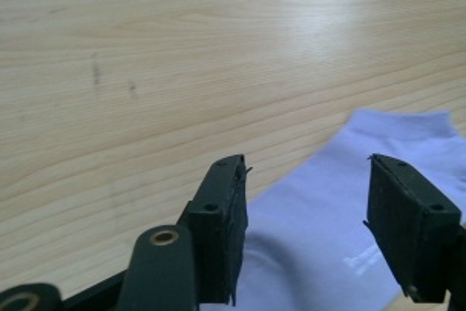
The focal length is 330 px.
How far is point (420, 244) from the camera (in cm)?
7.3
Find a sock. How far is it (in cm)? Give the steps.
Position in the image: (316, 287)
Edge pixels: (284, 178), (393, 298)
Span in the image = √((393 − 284)² + (298 − 178)²) = 162 px
True span ≈ 7.9 cm
Depth = focal length × true span / span in the image = 330 × 7.9 / 162 = 16.1 cm
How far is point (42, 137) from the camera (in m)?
0.182
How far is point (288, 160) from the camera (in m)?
0.191
